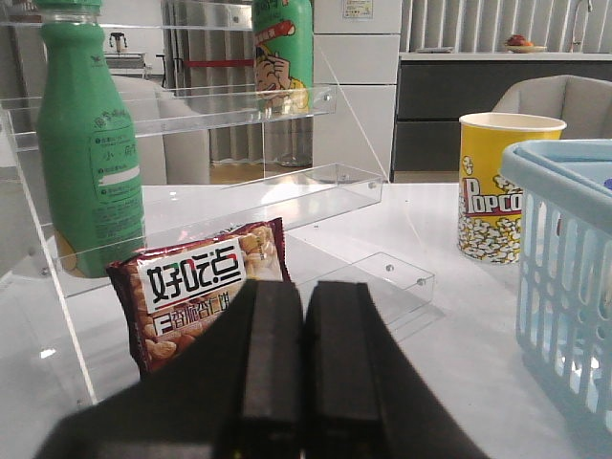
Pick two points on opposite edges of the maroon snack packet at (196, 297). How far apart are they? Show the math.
True size ~ 13.2 cm
Endpoints: (126, 318), (287, 272)
Apparent size = sqrt((287 - 126)**2 + (318 - 272)**2) = 167 px
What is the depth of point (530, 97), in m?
1.69
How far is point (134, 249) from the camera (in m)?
0.35
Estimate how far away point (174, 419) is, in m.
0.06
